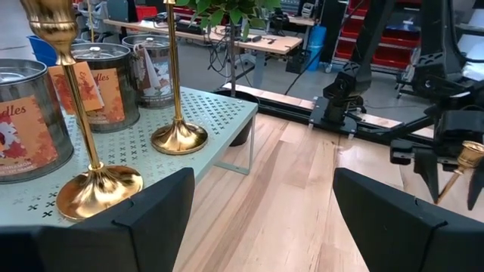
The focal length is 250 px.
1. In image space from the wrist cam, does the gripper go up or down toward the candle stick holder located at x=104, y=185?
down
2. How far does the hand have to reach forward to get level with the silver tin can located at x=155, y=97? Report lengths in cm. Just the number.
25.7
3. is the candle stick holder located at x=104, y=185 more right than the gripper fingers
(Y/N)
N.
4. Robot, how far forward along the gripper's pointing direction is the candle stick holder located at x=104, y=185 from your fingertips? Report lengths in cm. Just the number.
7.9
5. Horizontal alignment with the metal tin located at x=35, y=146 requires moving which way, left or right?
left
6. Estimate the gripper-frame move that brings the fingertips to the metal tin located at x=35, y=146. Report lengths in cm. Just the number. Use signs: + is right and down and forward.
[-19.4, 2.5, 10.1]
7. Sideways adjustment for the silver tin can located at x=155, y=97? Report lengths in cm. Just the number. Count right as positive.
-14.0
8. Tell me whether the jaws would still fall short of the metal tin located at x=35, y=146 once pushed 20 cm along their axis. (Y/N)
N.
